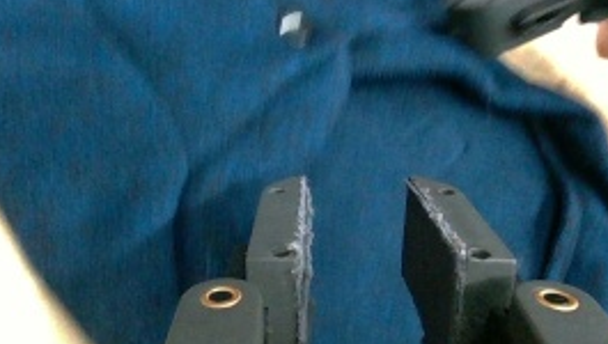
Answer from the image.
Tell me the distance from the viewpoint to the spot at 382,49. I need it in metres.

0.193 m

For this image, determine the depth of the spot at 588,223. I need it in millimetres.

213 mm

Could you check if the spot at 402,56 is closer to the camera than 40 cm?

Yep

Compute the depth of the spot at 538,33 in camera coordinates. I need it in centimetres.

18.5 cm

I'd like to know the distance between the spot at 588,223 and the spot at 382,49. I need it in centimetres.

11.9 cm

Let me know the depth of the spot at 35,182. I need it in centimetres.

9.3 cm

